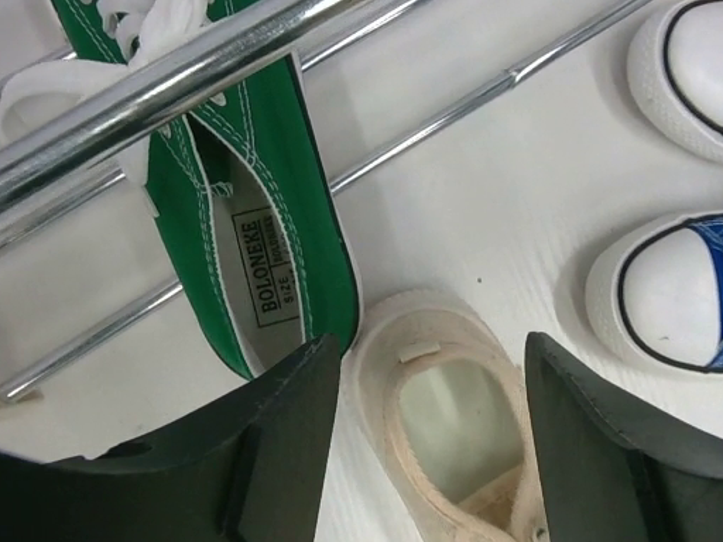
1. Scanning the image from left to right, is the beige shoe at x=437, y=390 passed before the green sneaker?
no
2. Reading the camera's view from left to right, is the gripper reached after the green sneaker?
yes
3. Reading the photo as a north-up map, which of the beige shoe or the green sneaker would you reach first when walking in from its southern edge?
the beige shoe
